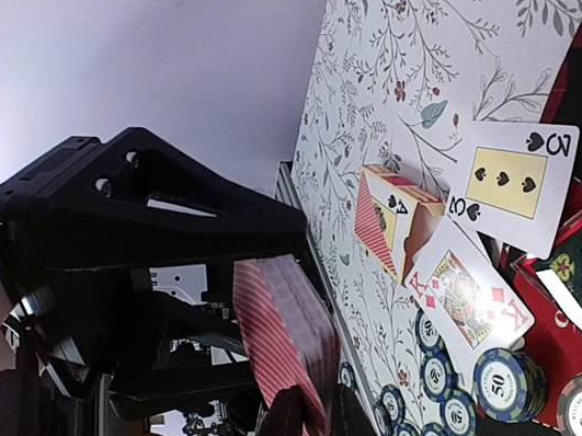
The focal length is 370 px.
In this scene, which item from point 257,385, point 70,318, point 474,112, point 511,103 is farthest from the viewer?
point 474,112

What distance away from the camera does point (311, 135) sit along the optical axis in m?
0.497

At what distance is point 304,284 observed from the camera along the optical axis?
0.100m

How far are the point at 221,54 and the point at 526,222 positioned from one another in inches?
19.13

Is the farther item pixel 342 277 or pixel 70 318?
pixel 342 277

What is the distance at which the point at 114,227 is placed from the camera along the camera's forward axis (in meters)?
0.093

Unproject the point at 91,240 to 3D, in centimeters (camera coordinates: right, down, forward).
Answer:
(-5.4, 0.6, 9.1)

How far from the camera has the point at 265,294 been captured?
4.55 inches

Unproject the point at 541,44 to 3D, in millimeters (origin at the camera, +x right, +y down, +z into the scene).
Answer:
(126, -88, 144)

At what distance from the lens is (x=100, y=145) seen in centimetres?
12.1

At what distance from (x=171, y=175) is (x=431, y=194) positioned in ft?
0.606

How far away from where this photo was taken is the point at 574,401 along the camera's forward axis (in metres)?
0.112

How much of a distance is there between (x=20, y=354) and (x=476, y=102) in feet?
0.832

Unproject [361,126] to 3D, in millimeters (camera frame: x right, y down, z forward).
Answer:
(68, -89, 353)

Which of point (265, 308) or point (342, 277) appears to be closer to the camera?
point (265, 308)

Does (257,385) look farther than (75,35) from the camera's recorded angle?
No

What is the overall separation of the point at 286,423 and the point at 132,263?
0.193 ft

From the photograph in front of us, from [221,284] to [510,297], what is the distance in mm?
354

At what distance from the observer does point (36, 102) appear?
1.583 feet

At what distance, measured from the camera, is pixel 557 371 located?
0.457 feet

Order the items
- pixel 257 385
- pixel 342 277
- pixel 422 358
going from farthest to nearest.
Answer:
pixel 342 277 > pixel 422 358 > pixel 257 385

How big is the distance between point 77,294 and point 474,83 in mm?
230

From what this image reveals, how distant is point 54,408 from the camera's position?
8.6 cm
